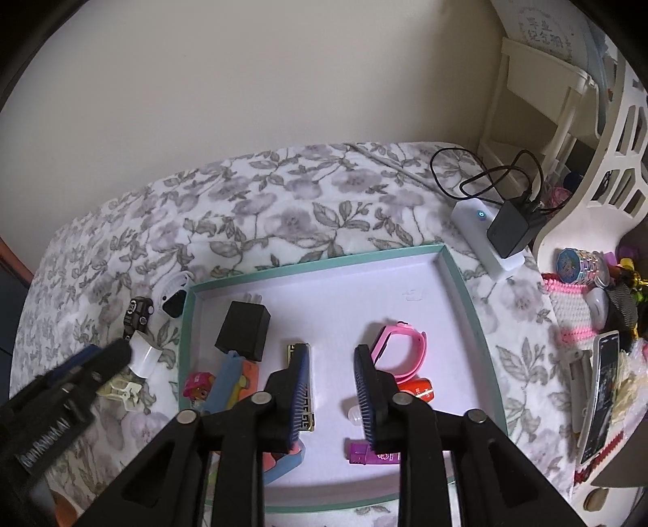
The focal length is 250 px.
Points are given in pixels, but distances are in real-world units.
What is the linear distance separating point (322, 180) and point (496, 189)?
0.998ft

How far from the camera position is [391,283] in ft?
0.861

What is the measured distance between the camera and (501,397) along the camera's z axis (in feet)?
0.548

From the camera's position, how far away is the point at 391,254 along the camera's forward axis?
0.837ft

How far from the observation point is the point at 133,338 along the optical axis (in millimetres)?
224

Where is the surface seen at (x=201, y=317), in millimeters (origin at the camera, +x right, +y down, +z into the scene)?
(-145, 36, 259)

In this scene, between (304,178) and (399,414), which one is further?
(304,178)

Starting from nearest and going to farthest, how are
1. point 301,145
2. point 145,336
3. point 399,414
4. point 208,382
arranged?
point 399,414, point 208,382, point 145,336, point 301,145

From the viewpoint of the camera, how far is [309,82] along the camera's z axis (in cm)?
33.6

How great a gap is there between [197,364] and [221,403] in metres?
0.091

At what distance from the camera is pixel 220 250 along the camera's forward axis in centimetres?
30.4

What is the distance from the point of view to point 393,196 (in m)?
0.332

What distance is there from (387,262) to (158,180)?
1.724 feet

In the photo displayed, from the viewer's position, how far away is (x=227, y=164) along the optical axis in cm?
41.3

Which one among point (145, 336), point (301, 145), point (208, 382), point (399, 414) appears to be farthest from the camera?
point (301, 145)

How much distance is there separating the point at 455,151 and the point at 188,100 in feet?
1.736

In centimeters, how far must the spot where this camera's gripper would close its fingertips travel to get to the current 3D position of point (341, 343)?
10.8

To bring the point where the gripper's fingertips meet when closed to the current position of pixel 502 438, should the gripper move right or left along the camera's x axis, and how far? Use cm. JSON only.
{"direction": "right", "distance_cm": 5.3}

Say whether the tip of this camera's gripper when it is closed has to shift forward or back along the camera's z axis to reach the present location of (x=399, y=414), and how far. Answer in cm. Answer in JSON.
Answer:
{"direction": "back", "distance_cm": 5.7}

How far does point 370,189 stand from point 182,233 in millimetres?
289

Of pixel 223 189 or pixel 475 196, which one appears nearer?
pixel 475 196

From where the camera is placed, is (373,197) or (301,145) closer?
(373,197)

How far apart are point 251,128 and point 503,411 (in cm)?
56.9

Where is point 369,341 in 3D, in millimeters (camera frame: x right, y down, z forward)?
(39, 54, 234)

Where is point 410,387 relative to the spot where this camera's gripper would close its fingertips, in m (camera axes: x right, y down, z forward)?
(0.068, 0.049, 0.061)

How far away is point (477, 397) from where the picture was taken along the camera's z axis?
19.5cm

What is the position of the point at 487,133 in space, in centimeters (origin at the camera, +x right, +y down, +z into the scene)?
(35.3, -33.9, 39.4)
